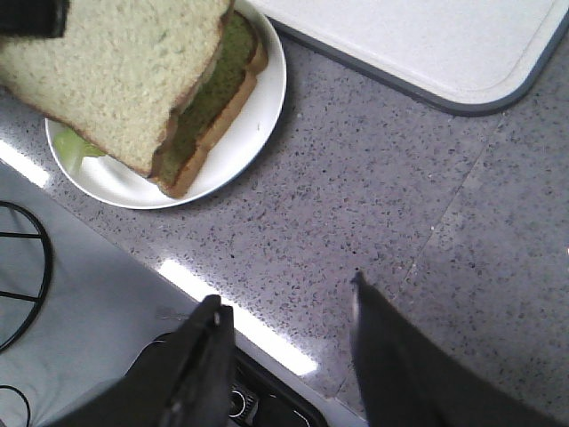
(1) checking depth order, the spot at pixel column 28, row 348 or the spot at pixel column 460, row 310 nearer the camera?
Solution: the spot at pixel column 460, row 310
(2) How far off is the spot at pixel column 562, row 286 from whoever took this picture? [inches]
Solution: 10.1 inches
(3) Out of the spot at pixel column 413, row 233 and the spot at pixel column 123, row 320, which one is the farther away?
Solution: the spot at pixel column 123, row 320
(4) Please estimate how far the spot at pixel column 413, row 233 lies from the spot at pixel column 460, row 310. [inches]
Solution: 2.1 inches
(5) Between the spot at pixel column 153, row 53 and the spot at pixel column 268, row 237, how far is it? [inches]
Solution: 5.3 inches
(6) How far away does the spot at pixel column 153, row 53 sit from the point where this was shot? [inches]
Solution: 10.4 inches
